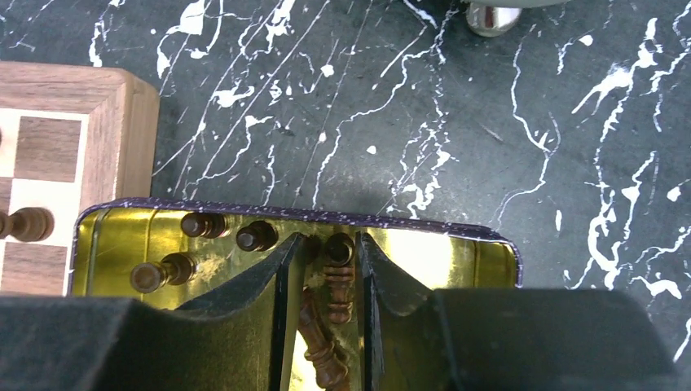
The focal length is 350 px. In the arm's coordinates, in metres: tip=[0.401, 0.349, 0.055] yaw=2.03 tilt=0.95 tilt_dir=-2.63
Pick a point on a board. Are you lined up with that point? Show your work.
Board: at (77, 110)
Where the gripper would land if lowered vertically: (331, 239)
Gap right in the picture ~ -0.120 m
Gap up in the picture ~ 0.063 m
Picture right, in the arm's axes = (cos(yaw), sin(yaw)) = (cos(2.03), sin(2.03)) = (-0.443, 0.896)
Picture up, in the arm's axes = (-sin(yaw), cos(yaw)) = (-0.896, -0.443)
Move = gap right * picture right + gap up * picture up = -0.120 * (-0.443, 0.896) + 0.063 * (-0.896, -0.443) = (-0.003, -0.135) m
Goal = tip + move = (0.401, 0.349) + (-0.003, -0.135) = (0.398, 0.214) m
Distance to move = sqrt((-0.003)**2 + (-0.135)**2) = 0.135 m
Lined up (within 0.02 m)? 0.135 >= 0.02, so no
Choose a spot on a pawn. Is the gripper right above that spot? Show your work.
Pawn: at (27, 224)
Where the gripper would land if lowered vertically: (331, 239)
Gap right in the picture ~ -0.133 m
Gap up in the picture ~ 0.008 m
Picture right, in the arm's axes = (cos(yaw), sin(yaw)) = (cos(2.03), sin(2.03)) = (-0.443, 0.896)
Picture up, in the arm's axes = (-sin(yaw), cos(yaw)) = (-0.896, -0.443)
Move = gap right * picture right + gap up * picture up = -0.133 * (-0.443, 0.896) + 0.008 * (-0.896, -0.443) = (0.052, -0.123) m
Goal = tip + move = (0.401, 0.349) + (0.052, -0.123) = (0.453, 0.226) m
Distance to move = sqrt(0.052**2 + (-0.123)**2) = 0.134 m
Lined up (within 0.02 m)? 0.134 >= 0.02, so no
